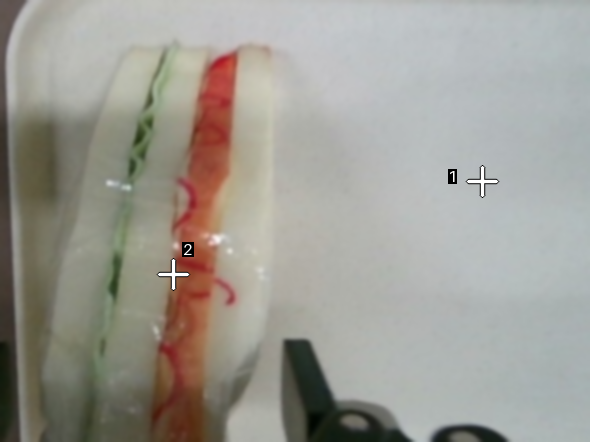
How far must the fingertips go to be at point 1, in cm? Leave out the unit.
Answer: 12.0
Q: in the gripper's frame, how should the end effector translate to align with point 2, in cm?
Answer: left 0.2 and up 2.6
